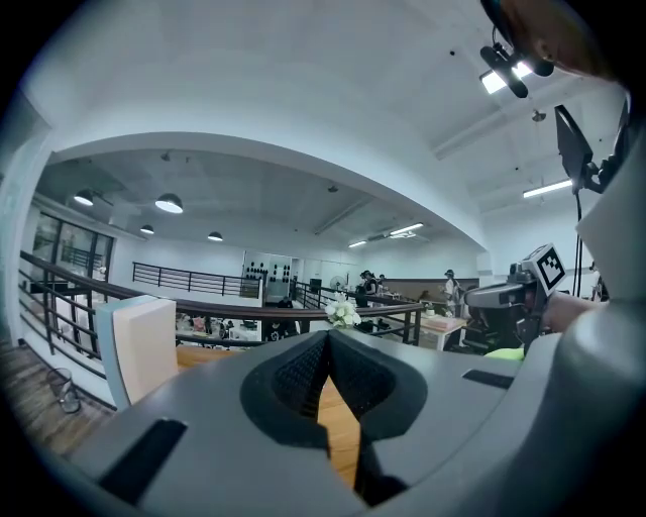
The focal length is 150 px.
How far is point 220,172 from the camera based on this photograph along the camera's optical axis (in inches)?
113.75

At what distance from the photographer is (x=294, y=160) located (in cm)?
114.1

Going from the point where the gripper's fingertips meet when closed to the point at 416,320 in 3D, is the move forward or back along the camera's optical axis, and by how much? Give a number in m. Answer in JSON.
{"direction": "forward", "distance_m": 1.377}

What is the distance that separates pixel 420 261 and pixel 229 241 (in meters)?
6.852

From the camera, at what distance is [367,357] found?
69 mm

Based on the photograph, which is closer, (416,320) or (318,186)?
(416,320)

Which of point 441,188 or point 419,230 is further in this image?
point 419,230

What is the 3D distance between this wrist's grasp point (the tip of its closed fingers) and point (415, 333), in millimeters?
1856

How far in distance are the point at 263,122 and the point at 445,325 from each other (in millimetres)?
2646

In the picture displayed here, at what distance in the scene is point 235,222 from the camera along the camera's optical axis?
198.38 inches

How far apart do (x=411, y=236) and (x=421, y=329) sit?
384.1 cm

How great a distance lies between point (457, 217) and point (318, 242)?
189.85 inches

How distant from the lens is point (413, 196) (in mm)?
1588

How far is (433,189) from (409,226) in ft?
8.058

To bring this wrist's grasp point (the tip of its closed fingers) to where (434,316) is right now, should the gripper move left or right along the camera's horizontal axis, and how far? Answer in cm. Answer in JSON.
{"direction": "right", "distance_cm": 150.7}

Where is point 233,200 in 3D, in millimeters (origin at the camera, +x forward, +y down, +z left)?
(4109, -1739, 2797)

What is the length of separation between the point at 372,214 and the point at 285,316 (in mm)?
4457

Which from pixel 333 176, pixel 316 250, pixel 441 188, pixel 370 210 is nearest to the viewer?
pixel 333 176

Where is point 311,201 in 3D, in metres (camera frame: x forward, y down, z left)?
(4.276, -1.623, 0.400)

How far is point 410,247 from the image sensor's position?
5.200m

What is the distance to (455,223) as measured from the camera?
204.8 cm

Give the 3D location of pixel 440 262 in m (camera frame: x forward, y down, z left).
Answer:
(4.255, 0.158, -3.731)

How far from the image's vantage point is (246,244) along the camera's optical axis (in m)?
5.241

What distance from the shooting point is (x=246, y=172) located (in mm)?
3029

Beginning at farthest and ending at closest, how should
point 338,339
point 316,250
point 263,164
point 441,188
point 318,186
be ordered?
point 316,250, point 318,186, point 263,164, point 441,188, point 338,339

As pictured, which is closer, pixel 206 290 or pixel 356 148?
pixel 356 148

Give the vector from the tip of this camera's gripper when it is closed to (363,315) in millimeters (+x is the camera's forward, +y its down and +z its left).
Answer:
(1071, 424, -308)
